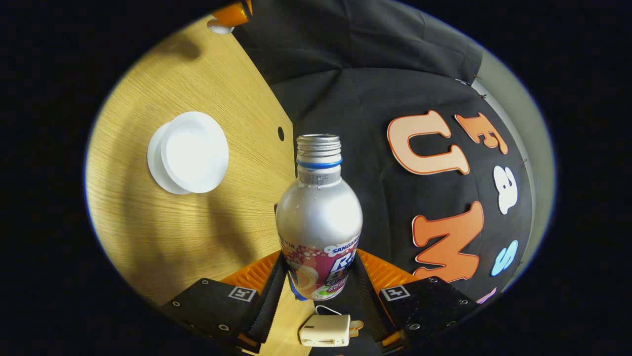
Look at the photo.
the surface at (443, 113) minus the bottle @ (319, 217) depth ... 44.2 centimetres
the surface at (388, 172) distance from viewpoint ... 53.6 centimetres
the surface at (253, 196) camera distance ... 34.8 centimetres
